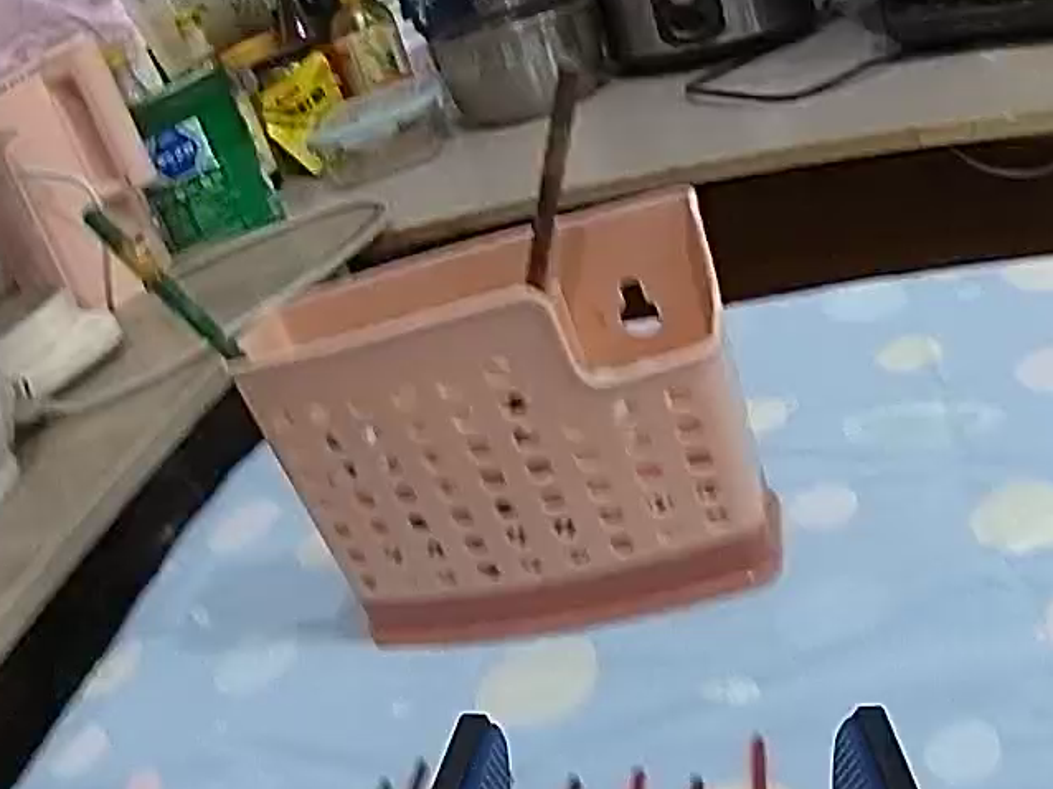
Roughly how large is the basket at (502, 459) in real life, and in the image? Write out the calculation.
True span ≈ 16.0 cm
Edges: (455, 246), (556, 627)
Span in the image = √((556 - 455)² + (627 - 246)²) = 394 px
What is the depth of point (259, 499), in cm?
58.3
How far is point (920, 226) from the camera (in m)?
0.863
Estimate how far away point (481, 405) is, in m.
0.359
